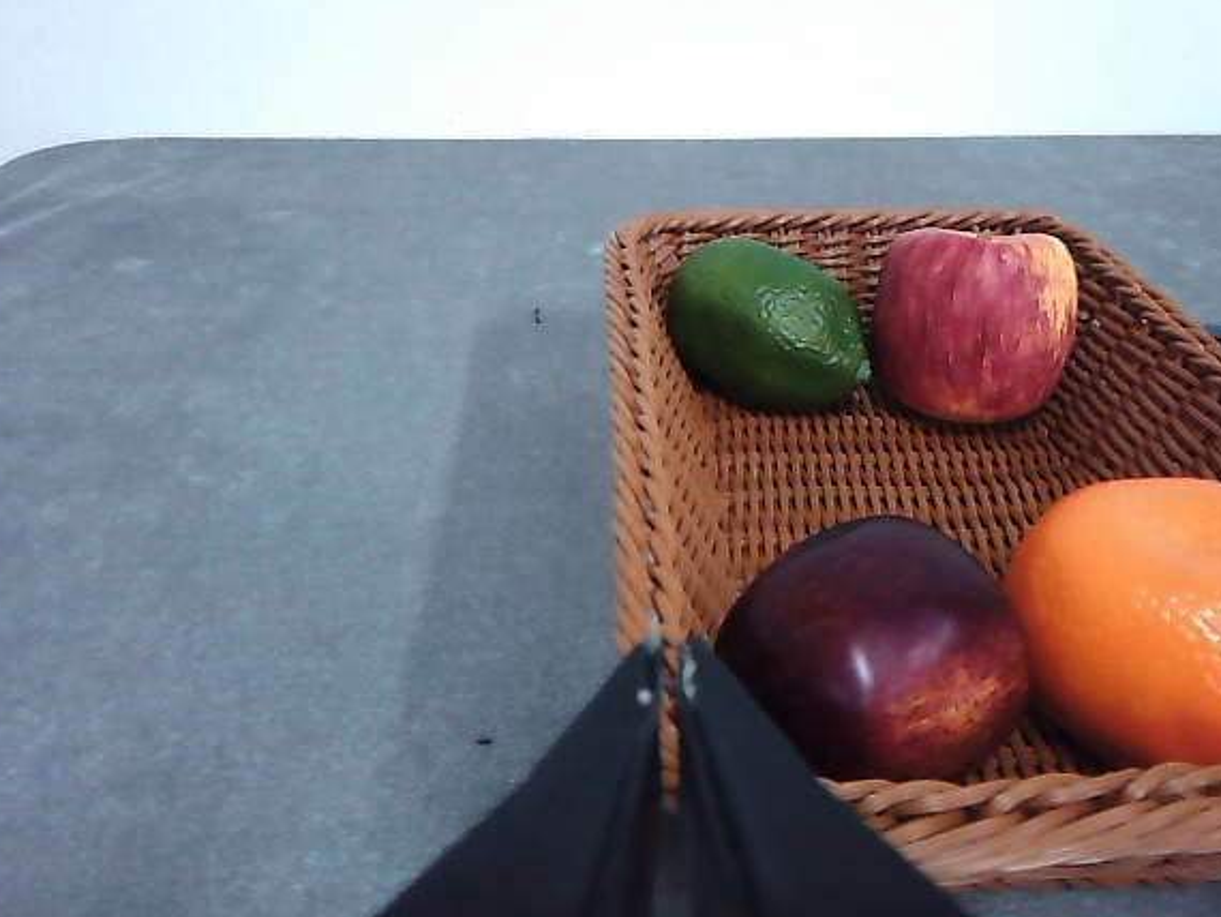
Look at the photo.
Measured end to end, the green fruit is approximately 0.082 meters.
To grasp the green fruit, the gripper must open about 0.057 meters.
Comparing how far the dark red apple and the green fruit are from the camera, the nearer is the dark red apple.
